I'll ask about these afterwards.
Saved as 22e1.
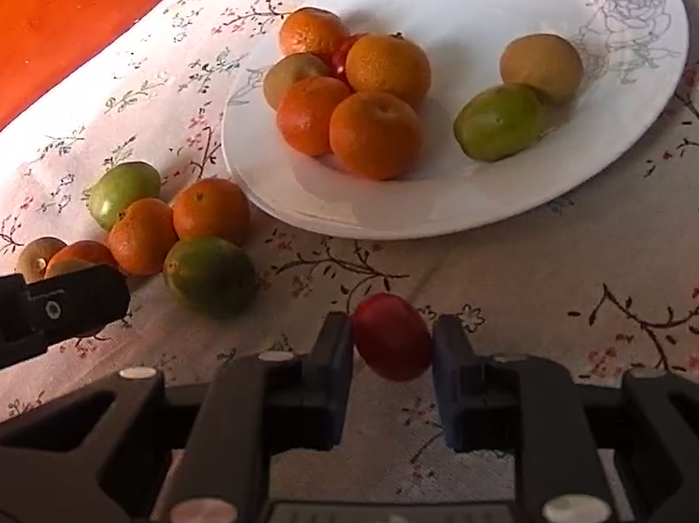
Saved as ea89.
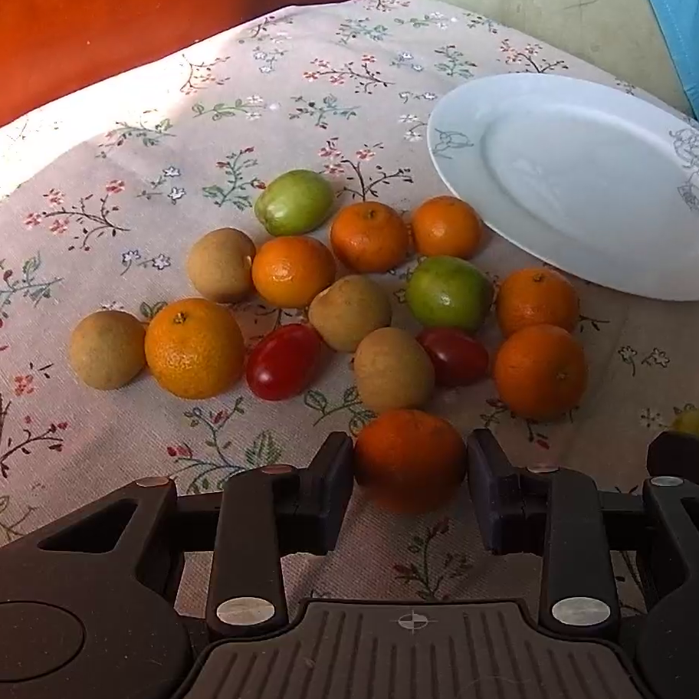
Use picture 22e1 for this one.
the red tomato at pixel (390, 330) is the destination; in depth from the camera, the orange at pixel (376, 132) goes closer
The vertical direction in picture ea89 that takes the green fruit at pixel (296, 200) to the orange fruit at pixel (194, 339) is down.
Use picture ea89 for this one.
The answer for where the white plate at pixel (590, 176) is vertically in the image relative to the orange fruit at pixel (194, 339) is up.
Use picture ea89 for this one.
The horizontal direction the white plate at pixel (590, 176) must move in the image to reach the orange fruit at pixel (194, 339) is left.
